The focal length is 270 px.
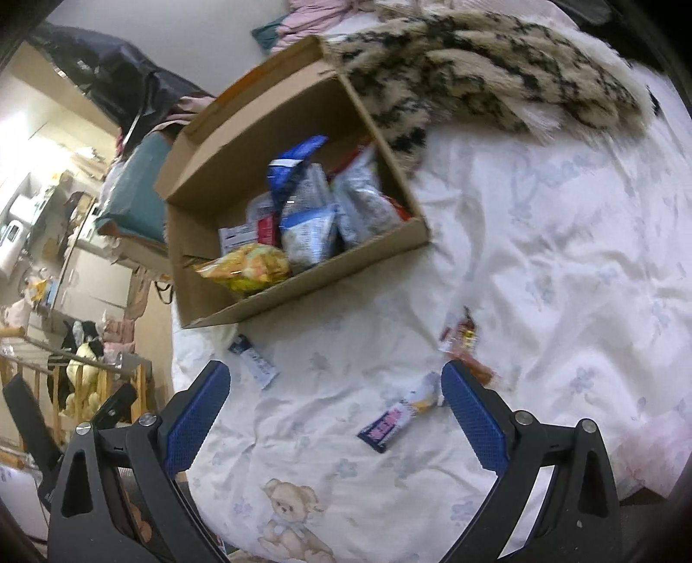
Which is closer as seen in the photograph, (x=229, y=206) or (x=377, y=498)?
(x=377, y=498)

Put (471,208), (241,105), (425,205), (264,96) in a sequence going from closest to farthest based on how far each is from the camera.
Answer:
(471,208) < (425,205) < (264,96) < (241,105)

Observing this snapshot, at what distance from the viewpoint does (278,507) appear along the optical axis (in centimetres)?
22.0

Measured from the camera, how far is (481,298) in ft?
0.660

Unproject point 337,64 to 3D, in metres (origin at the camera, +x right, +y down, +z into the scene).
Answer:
(0.002, -0.231, 0.204)

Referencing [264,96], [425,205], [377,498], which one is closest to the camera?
[377,498]

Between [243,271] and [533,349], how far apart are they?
266 millimetres

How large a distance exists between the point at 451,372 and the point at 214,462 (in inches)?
14.28

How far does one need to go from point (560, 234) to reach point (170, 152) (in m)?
0.525

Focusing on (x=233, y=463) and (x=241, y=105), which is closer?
(x=233, y=463)

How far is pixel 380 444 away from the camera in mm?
196

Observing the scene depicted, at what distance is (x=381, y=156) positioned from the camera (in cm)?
23.4

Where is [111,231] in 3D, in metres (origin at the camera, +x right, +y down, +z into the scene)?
(-0.524, -0.133, 0.451)

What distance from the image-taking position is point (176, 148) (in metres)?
0.346

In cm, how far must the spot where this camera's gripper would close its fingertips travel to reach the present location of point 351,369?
12.8

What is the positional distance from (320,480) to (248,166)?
0.372 m

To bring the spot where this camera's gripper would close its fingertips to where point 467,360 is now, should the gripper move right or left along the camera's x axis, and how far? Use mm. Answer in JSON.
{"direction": "right", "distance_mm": 93}

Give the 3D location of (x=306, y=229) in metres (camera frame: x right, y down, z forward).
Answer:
(-0.025, -0.052, 0.233)

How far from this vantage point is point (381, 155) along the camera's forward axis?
234 mm

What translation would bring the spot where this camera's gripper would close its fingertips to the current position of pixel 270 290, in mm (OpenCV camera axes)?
(-57, -34, 95)

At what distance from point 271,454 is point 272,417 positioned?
4.6 cm

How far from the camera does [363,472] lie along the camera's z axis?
0.664 ft

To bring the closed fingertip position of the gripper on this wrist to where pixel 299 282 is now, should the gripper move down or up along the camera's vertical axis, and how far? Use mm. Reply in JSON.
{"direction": "up", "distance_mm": 42}

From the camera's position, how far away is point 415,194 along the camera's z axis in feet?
0.903

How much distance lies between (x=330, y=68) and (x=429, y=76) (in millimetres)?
119

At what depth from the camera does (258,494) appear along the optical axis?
0.781ft

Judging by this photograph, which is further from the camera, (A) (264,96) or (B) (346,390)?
(A) (264,96)
